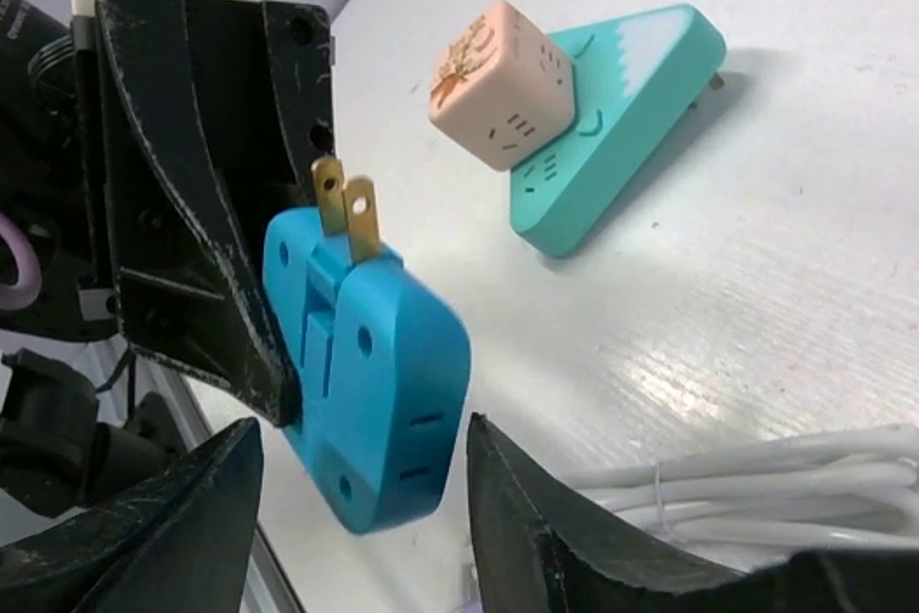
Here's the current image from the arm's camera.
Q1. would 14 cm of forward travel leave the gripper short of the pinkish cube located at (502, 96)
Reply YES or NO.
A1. YES

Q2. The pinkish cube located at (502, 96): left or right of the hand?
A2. right

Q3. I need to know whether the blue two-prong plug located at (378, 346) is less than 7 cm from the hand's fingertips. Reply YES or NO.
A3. YES

